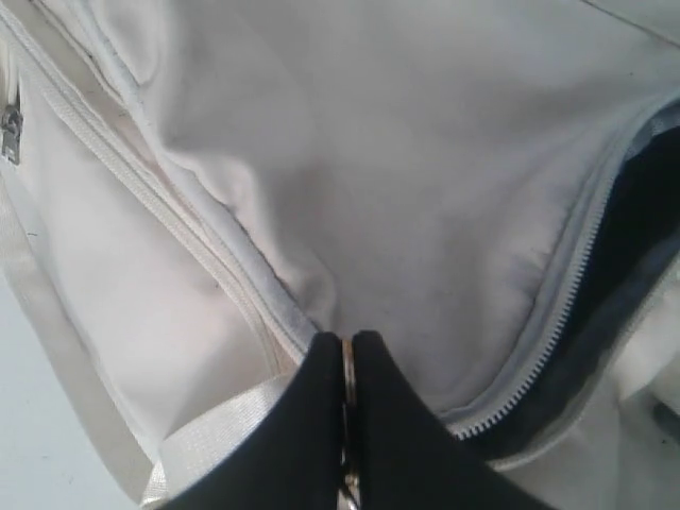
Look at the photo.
Depth to the spot at 311,406, please.
=> 8.4 centimetres
Less than 4.1 centimetres from the camera: is that where the spot at 445,476 is?
=> No
Does the spot at 299,435 appear deeper in the image than the spot at 62,420?
=> No
Compared with the spot at 35,445, is the spot at 346,422 closer to the camera?
=> Yes
Estimate depth: the spot at 286,474.
=> 6.6 centimetres
Please determine how far apart the spot at 311,406 and the spot at 299,435 are.
=> 0.8 centimetres
